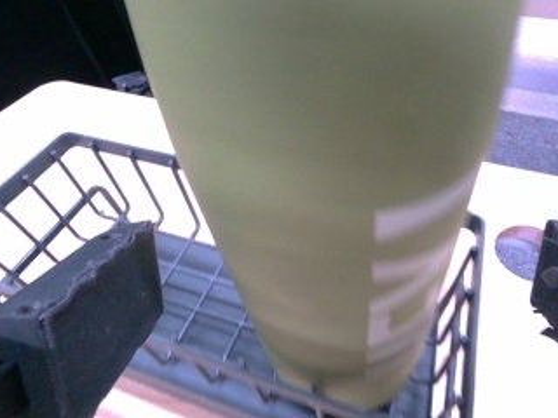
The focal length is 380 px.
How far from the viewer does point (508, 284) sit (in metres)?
0.24

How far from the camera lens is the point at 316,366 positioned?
12.0 cm

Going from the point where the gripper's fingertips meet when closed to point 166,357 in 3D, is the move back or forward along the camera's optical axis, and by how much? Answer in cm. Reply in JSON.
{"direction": "forward", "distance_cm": 8.7}

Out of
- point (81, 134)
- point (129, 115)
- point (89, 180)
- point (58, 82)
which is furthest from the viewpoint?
point (58, 82)

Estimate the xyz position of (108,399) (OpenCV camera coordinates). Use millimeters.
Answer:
(-98, 111, 228)

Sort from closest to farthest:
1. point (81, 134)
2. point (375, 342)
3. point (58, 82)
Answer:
point (375, 342), point (81, 134), point (58, 82)

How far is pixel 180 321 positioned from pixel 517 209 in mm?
255

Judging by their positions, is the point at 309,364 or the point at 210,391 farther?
the point at 210,391

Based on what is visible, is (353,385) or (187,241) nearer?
(353,385)

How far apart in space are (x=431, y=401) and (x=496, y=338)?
0.08 metres

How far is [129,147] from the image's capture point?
0.21m

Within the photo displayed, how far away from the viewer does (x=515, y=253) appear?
0.26 meters

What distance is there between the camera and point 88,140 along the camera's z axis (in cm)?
22.6

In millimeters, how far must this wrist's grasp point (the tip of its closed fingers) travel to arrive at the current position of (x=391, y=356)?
43

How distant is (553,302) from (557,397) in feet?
0.57

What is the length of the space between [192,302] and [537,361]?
20.1cm

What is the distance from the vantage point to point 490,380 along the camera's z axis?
0.668 feet

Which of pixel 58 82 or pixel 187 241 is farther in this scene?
pixel 58 82

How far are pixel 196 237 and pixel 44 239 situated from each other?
0.09 metres

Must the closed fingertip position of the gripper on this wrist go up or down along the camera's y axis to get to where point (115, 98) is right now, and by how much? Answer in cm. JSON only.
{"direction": "up", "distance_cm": 13.4}

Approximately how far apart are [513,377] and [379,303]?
0.17m

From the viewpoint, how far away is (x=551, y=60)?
1.46m

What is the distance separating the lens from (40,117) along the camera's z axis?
0.45 meters

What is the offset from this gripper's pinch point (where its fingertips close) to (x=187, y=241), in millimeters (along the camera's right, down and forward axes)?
(-75, 14, 131)

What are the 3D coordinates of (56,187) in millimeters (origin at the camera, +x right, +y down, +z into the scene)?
(-202, -20, 365)

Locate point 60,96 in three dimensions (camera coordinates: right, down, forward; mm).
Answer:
(-259, -134, 474)

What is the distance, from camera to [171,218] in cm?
31.6
